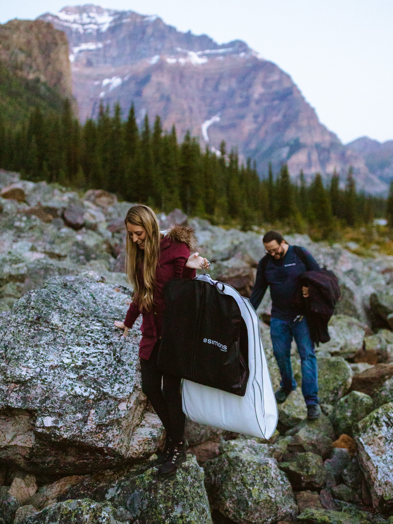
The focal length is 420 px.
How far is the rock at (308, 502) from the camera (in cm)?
410.4
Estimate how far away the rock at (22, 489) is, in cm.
371.9
